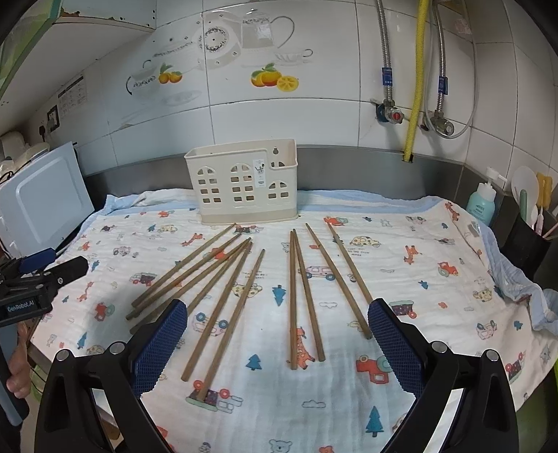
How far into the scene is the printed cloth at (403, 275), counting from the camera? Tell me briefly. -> About 0.291 m from the camera.
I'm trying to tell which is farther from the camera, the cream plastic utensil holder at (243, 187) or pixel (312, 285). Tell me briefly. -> The cream plastic utensil holder at (243, 187), it's more distant.
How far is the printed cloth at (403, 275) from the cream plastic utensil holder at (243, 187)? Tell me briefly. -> About 0.298 m.
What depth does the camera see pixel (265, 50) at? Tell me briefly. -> Maybe 0.364 m.
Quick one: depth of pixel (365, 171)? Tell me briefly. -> Around 0.476 m.
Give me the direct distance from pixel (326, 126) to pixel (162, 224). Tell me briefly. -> roughly 0.418 m
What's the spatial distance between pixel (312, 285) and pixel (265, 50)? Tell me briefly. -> I'd say 0.463 m.
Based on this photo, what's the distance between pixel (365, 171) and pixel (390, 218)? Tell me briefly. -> Best guess: 0.129 m.
